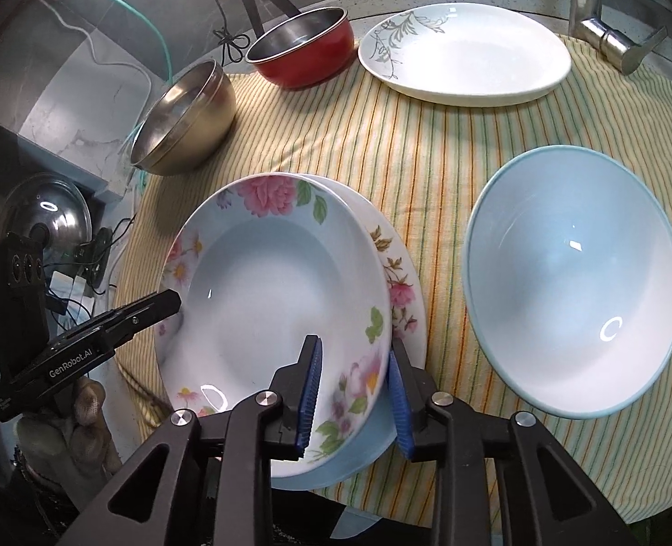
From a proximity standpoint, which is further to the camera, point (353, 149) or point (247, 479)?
point (353, 149)

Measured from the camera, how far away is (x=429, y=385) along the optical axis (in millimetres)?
85

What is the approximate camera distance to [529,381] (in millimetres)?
79

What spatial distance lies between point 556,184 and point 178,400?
0.253 m

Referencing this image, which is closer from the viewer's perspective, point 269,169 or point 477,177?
point 477,177

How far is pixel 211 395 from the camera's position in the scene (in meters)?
0.168

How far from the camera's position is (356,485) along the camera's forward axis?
0.455ft

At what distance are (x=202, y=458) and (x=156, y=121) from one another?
14.72 inches

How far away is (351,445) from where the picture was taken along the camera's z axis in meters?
0.117

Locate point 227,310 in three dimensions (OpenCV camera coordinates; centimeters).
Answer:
(-7.6, 2.6, 18.7)

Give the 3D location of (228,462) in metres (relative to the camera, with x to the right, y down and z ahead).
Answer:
(-0.026, 0.044, 0.051)

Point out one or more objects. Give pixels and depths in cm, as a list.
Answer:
- pale blue bowl (576,282): 10.5 cm

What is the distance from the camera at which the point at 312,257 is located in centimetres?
16.1

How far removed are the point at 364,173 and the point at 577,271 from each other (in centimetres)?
14.7

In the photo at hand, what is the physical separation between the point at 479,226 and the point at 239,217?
146 mm

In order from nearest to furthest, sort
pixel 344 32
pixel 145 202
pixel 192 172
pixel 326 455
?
pixel 326 455, pixel 344 32, pixel 192 172, pixel 145 202

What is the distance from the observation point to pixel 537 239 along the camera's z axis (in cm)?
10.6

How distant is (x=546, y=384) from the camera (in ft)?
0.258
